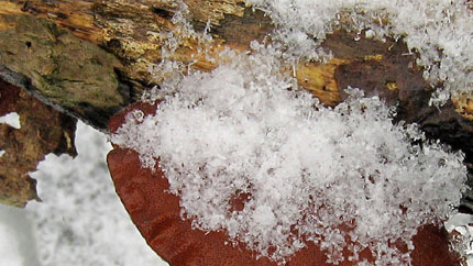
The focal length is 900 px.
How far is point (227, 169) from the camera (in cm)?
13.5
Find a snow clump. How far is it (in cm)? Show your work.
Position in the image: (298, 167)
Edges: (130, 114), (447, 217)
Size in pixels = sqrt((447 - 130)**2 + (217 - 114)**2) = 333 px
True size ~ 5.0 cm
Depth = focal length * true size / size in pixels = 900 * 5.0 / 333 = 13.5 cm
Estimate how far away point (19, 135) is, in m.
0.170
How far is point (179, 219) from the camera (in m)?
0.132
